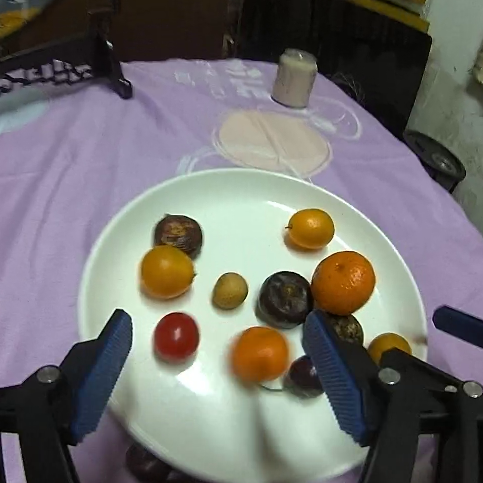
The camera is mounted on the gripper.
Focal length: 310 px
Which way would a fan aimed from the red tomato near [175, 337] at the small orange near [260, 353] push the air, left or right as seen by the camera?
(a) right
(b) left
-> a
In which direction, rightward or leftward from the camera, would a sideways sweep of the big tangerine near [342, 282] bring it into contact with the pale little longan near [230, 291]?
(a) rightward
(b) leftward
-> b
